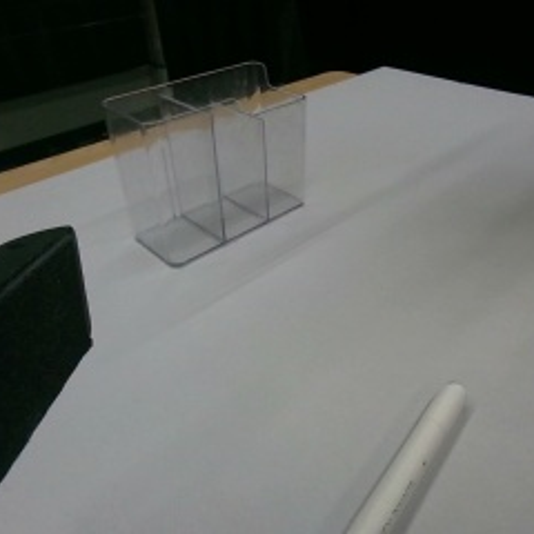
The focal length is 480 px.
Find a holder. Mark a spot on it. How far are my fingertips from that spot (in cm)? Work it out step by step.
Where the fingertips would meet: pixel (325, 275), depth ≈ 11.2 cm
Holder: pixel (208, 127), depth ≈ 29.7 cm
Ahead = object depth - fingertip depth = 29.7 - 11.2 = 18.5 cm
Right of the fingertips ≈ -5.6 cm
Down from the fingertips ≈ -8.8 cm
Straight-line distance = √(ahead² + right² + down²) = √(18.5² + (-5.6)² + (-8.8)²) = 21.2 cm
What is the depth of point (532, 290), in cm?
29.7
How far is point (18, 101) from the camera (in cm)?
159.7
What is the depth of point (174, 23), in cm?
229.0
